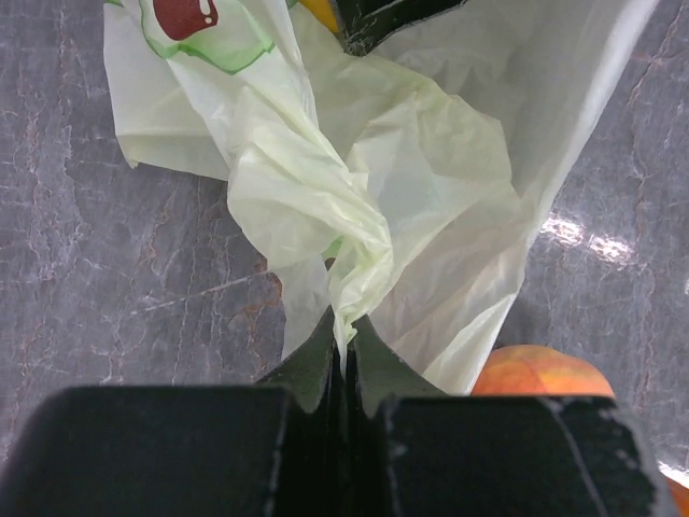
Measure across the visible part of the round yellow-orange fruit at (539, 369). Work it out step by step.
Actual size ≈ 5.4 cm
Edge pixels: (483, 369), (598, 371)
Size in the image = sqrt((598 - 483)^2 + (371 - 369)^2) = 115 px
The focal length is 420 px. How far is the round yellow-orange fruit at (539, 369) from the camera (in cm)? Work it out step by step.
Distance from the camera = focal length * actual size / size in the image = 420 * 5.4 / 115 = 19.7 cm
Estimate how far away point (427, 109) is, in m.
0.25
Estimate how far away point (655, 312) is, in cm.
25.9
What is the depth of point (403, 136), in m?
0.25
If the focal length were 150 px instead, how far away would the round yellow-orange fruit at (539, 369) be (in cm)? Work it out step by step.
Distance from the camera = focal length * actual size / size in the image = 150 * 5.4 / 115 = 7.0 cm
